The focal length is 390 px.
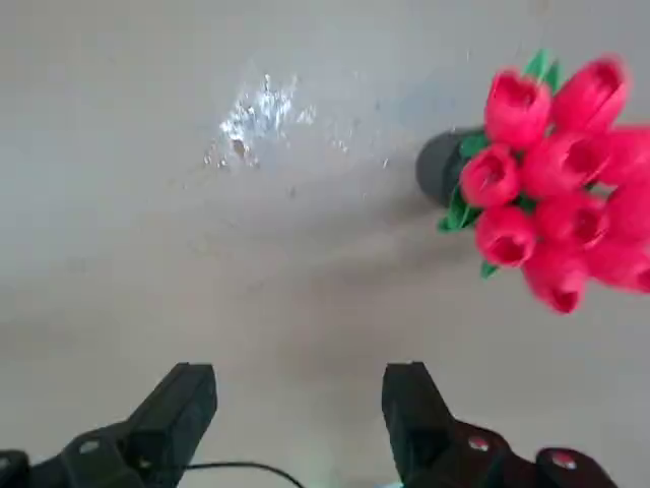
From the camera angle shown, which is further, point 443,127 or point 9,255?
point 9,255

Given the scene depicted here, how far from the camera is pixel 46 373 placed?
639 millimetres

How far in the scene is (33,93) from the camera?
526 millimetres

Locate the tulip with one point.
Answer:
(554, 178)

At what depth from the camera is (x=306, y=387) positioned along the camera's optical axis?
614 mm

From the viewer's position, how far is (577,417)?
1.983ft

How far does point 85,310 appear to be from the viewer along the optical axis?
0.605 metres

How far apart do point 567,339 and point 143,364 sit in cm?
64.9

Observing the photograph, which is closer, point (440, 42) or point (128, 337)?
point (440, 42)

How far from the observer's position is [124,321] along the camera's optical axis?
1.986 feet

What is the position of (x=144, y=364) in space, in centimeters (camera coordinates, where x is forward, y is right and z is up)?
(62.3, -29.2, -18.5)

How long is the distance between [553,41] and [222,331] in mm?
590

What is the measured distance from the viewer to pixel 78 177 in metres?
0.552

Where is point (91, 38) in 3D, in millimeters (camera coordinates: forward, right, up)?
(503, -305, 272)

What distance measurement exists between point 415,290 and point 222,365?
31.9cm

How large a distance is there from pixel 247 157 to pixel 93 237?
262 millimetres

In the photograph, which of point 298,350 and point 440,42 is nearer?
point 440,42

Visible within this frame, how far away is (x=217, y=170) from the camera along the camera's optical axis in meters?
0.538
